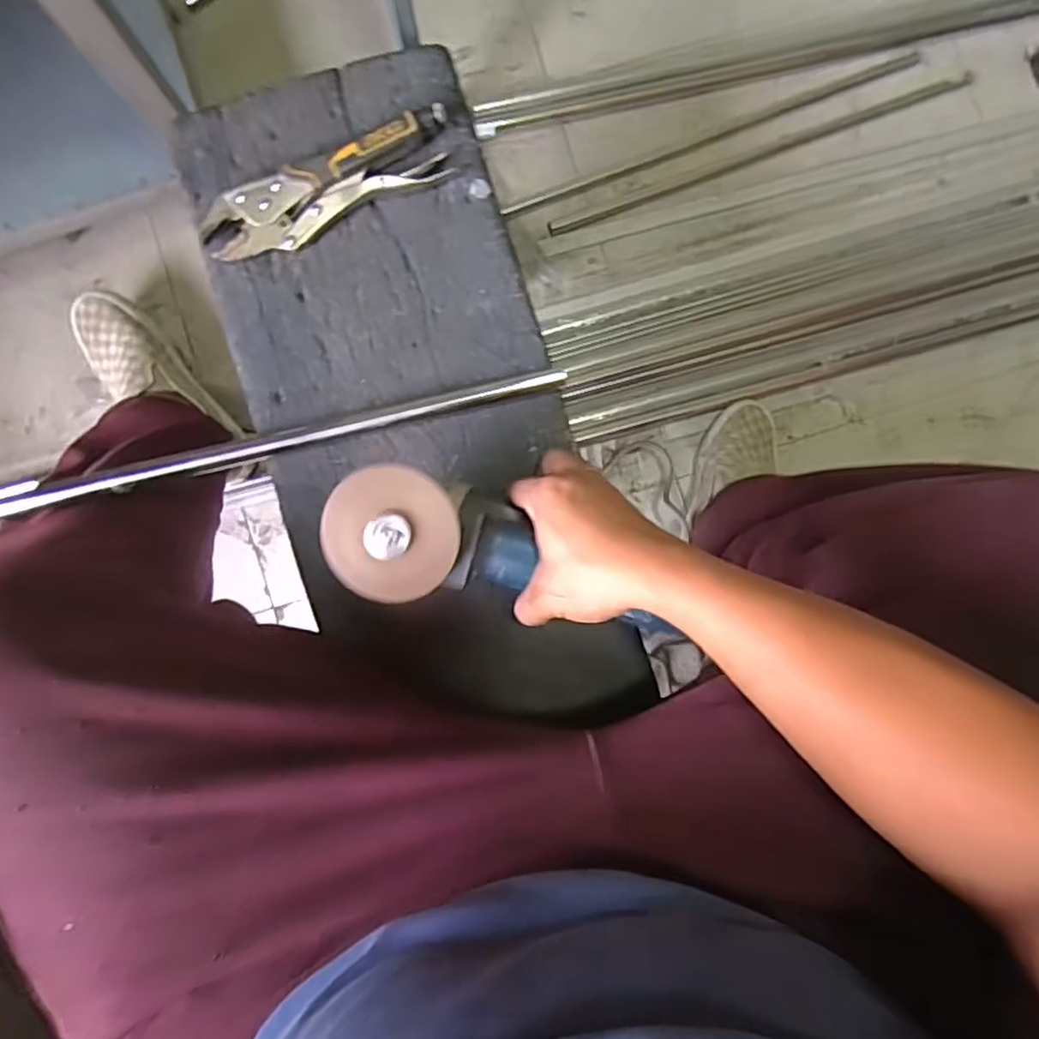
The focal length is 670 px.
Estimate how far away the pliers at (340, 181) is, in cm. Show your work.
Edge pixels: (198, 235), (445, 125)
Physical size across the line of sight ≈ 21.7 cm
Apparent size = √((445 − 198)² + (235 − 125)²) = 270 px
Distance = focal length × physical size / apparent size = 670 × 21.7 / 270 = 53.8 cm
